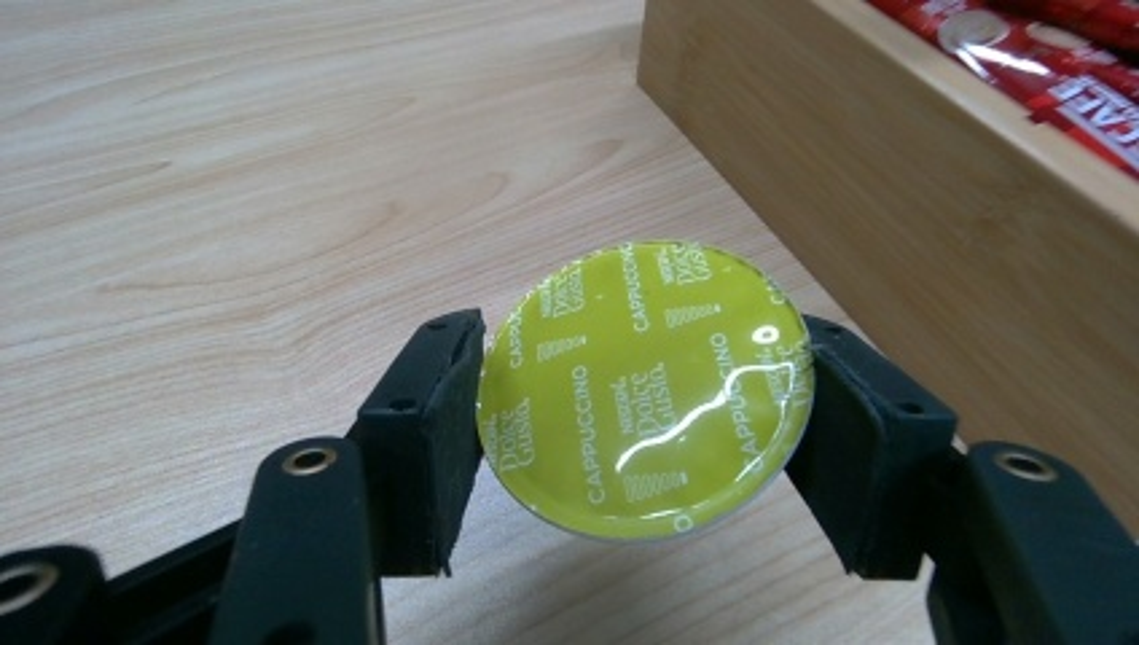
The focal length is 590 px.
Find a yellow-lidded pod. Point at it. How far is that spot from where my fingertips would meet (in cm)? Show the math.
Where the fingertips would meet: pixel (619, 361), depth: about 11.4 cm
Yellow-lidded pod: pixel (646, 391), depth: about 7.6 cm
Ahead = object depth - fingertip depth = 7.6 - 11.4 = -3.8 cm
Right of the fingertips: about 0.0 cm
Down from the fingertips: about 0.1 cm
Distance = sqrt(ahead^2 + right^2 + down^2) = sqrt((-3.8)^2 + 0.0^2 + 0.1^2) = 3.8 cm
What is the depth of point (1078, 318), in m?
0.126
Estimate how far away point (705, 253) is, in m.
0.087
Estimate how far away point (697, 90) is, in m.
0.224
